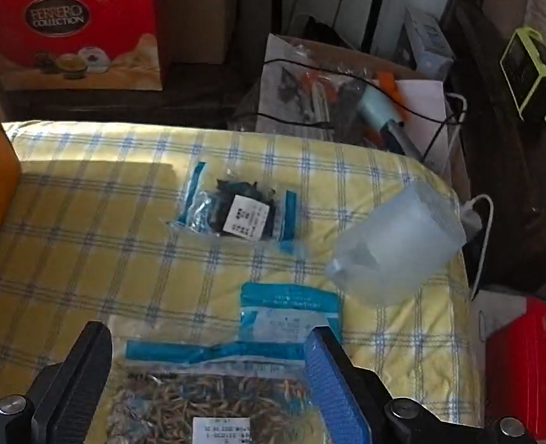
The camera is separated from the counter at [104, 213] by 26.5 cm.
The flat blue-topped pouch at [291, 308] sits 24.0 cm from the camera.
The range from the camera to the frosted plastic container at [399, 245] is 23.3 cm.
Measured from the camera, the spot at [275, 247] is 26.8 cm away.
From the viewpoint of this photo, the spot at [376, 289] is 24.6 cm away.
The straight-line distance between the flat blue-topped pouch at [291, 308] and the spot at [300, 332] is 1.7 cm.
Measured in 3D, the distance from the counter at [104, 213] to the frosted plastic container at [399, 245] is 20.4 cm.
